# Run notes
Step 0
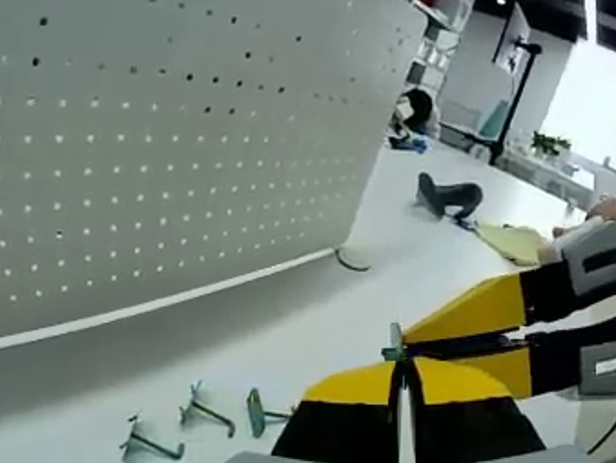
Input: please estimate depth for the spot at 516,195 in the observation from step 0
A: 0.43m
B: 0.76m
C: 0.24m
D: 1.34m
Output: D
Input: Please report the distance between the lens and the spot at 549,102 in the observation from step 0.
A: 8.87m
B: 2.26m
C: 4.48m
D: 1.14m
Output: C
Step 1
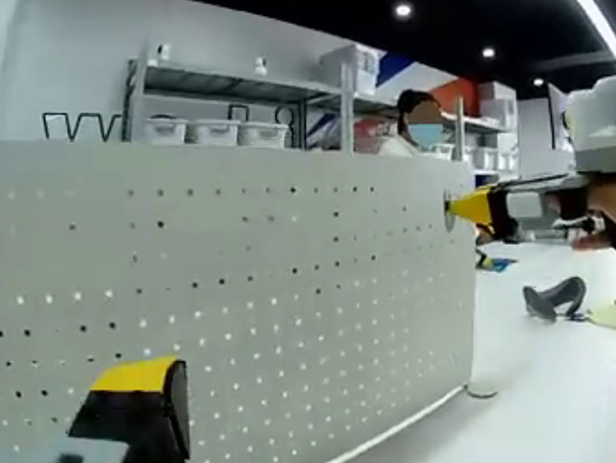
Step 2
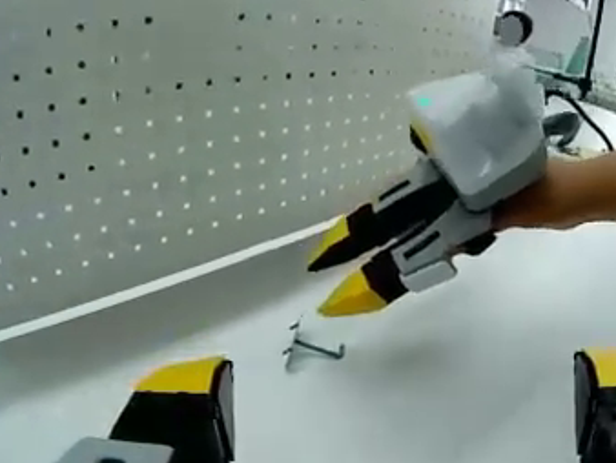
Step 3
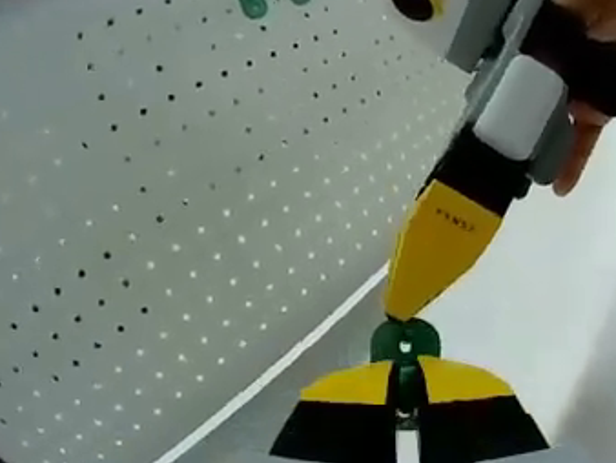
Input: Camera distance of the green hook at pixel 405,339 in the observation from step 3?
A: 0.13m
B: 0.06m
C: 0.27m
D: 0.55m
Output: A
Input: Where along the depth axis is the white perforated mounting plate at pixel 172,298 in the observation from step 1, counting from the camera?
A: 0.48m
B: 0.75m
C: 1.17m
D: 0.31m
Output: D
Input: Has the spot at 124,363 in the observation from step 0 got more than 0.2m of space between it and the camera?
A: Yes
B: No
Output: A
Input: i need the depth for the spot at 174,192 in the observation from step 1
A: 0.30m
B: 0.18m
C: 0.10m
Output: A
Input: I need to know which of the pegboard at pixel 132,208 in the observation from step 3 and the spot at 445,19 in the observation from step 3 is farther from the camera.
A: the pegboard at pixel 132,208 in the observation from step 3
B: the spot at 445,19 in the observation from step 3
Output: A
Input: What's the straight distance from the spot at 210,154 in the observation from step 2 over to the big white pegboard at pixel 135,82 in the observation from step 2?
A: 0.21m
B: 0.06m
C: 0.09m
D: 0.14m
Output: C
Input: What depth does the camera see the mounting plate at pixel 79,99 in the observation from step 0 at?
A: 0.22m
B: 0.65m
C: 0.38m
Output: A
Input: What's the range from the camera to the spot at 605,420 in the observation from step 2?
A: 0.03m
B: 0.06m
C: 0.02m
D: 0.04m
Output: B
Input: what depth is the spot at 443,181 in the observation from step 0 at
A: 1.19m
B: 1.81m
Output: A
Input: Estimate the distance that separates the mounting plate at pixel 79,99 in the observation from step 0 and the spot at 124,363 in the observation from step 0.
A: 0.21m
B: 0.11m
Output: A
